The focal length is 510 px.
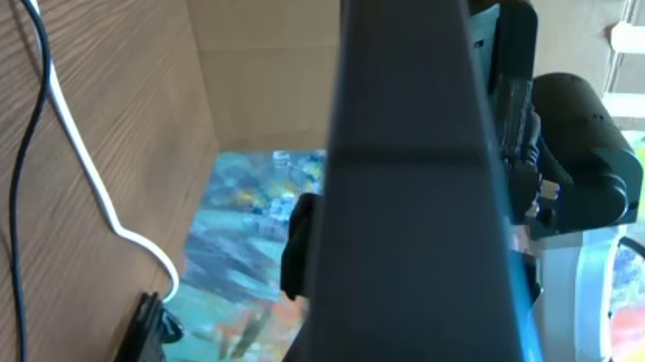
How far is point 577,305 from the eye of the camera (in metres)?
0.34

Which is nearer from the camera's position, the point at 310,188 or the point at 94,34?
the point at 94,34

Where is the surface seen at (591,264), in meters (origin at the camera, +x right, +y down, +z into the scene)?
(0.173, 0.054, 0.316)

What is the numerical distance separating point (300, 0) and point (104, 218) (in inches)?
18.27

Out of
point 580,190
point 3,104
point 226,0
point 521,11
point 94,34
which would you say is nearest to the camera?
point 521,11

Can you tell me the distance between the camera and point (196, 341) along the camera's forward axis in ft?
4.62

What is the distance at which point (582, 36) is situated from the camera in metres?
0.83

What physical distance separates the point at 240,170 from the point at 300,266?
2.821ft

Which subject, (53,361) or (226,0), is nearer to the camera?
(53,361)

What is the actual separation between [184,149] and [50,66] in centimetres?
36.1

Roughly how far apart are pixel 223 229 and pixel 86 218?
0.63 meters

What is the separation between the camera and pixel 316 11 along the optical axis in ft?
2.70

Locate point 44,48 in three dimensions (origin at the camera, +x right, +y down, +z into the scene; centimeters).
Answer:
(-23.1, -11.0, 42.8)

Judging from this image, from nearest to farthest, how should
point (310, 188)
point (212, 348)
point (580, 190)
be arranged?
point (580, 190) < point (310, 188) < point (212, 348)

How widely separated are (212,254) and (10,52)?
833mm

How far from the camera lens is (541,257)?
31.1 centimetres

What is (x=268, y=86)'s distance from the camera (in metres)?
0.91

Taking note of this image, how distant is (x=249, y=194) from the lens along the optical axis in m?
1.09

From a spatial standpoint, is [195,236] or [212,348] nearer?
[195,236]

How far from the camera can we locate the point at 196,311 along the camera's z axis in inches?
52.42

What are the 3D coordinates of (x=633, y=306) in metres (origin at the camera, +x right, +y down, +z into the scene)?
(0.828, 0.336, 1.305)

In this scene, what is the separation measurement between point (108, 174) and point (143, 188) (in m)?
0.09

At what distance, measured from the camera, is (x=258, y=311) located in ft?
4.37
